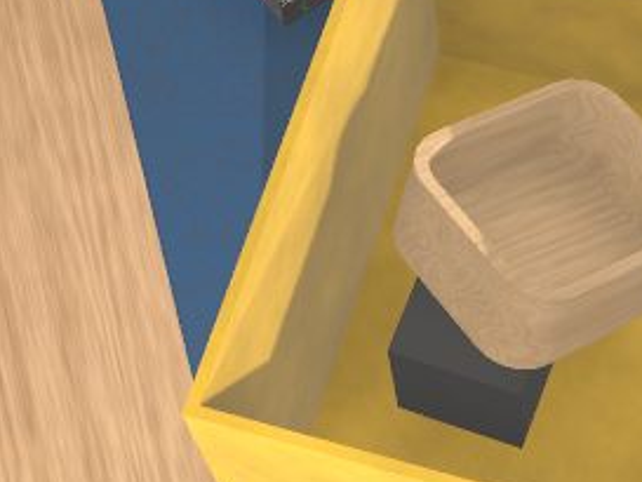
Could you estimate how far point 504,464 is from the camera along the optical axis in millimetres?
917

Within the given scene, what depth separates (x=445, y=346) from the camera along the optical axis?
86.0 centimetres

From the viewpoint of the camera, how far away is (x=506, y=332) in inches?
31.14

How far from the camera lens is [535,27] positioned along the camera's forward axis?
95.9 centimetres

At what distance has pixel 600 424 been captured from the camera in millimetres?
921
